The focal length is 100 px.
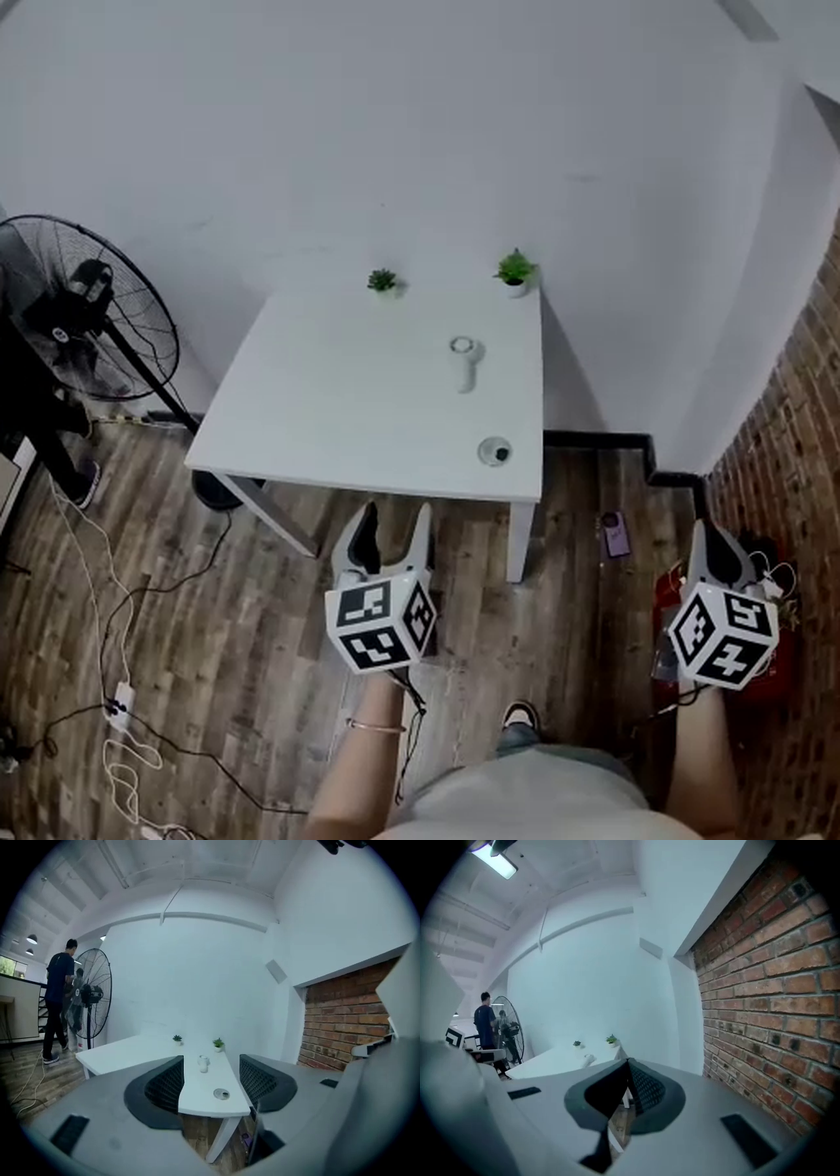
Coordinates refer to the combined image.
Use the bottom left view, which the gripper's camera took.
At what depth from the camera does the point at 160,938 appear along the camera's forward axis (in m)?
0.847

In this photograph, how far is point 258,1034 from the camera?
0.831 meters

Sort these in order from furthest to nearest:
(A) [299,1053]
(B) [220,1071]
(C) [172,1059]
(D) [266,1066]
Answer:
(A) [299,1053] → (B) [220,1071] → (C) [172,1059] → (D) [266,1066]

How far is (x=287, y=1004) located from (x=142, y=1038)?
48.36 inches

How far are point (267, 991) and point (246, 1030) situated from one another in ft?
1.414

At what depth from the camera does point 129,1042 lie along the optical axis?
551 millimetres

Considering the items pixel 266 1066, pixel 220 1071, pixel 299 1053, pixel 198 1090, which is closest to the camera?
pixel 266 1066

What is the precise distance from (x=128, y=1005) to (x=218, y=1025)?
86.6 cm

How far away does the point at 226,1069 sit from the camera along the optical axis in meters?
0.507

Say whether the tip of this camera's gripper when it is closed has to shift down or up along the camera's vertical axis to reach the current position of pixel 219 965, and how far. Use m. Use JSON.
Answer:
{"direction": "up", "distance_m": 0.450}

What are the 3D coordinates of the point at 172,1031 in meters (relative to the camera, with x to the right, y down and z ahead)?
(-0.331, 0.194, 0.793)

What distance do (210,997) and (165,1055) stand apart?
0.549m

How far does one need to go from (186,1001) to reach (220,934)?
775 mm

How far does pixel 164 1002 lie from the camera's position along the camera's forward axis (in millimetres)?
807

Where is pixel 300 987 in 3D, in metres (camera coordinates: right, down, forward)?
(0.788, -0.186, 0.689)

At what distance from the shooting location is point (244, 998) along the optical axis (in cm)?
84.8

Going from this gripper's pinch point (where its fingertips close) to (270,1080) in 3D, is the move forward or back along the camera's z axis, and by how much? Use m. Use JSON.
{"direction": "back", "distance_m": 0.059}

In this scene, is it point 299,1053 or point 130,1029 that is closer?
point 299,1053

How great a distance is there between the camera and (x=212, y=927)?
88.6 cm

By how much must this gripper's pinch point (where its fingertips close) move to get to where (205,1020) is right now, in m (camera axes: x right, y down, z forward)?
(-0.061, 0.050, 0.706)

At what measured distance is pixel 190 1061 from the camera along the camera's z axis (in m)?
0.539

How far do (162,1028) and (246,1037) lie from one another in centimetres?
72.6

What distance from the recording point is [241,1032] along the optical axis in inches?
32.49

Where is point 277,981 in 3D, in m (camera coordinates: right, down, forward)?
(0.656, -0.269, 0.866)

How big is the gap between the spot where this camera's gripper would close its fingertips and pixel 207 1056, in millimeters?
612

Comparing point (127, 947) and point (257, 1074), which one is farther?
point (127, 947)

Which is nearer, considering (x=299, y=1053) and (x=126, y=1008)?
(x=299, y=1053)
